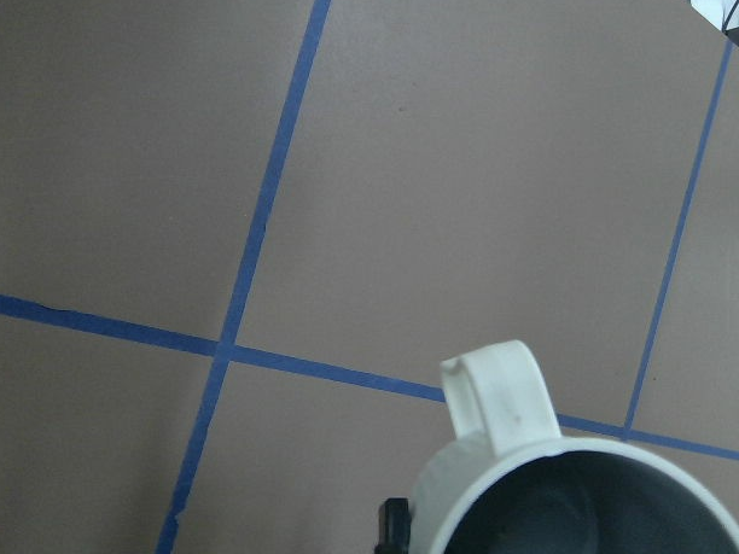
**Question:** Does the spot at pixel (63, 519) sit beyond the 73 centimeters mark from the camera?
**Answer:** No

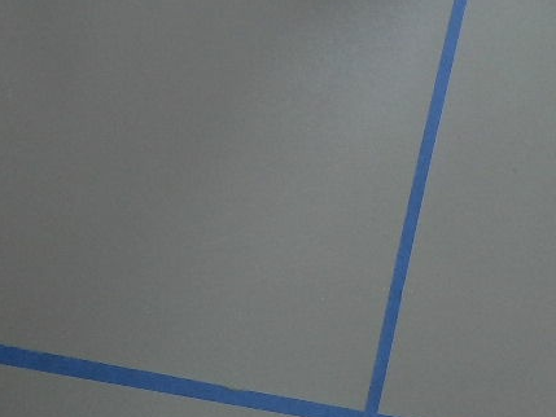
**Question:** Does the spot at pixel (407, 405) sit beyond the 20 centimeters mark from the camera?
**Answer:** Yes

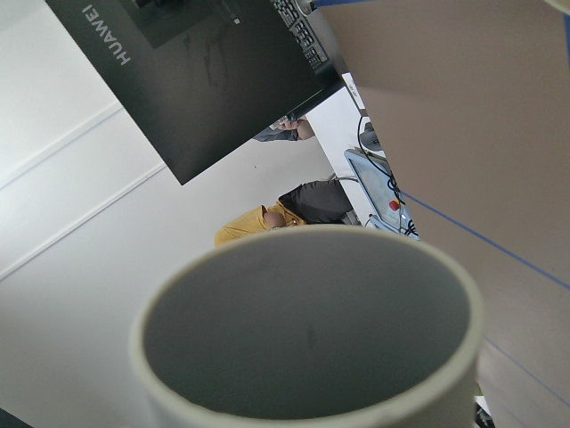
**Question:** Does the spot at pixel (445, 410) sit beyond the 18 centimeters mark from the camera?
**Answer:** No

